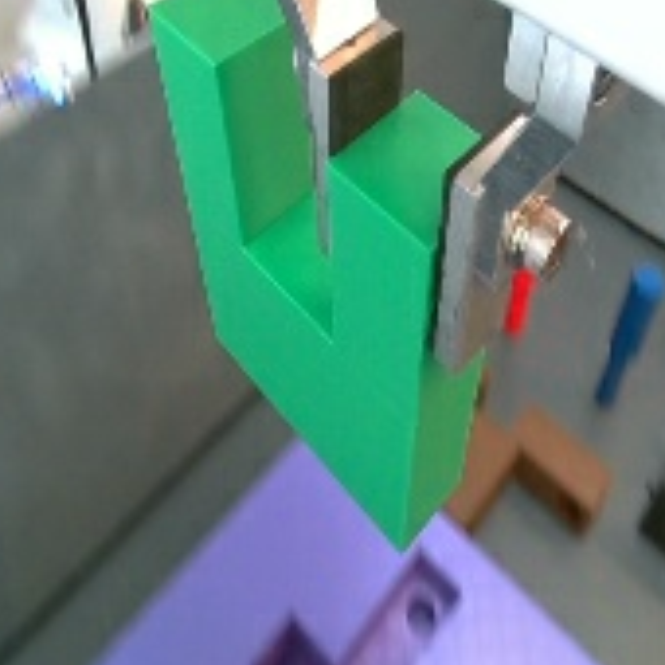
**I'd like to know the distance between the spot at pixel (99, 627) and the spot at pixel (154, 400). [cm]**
12.2 centimeters

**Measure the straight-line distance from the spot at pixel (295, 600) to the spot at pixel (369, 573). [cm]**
4.5 centimeters

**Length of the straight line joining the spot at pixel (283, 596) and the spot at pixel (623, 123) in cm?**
48.8 centimeters

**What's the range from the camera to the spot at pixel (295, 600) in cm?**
34.8 centimeters

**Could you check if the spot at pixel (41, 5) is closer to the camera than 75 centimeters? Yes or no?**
yes

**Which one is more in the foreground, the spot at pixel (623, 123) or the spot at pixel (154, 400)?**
the spot at pixel (154, 400)

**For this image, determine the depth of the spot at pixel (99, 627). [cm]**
39.9 centimeters

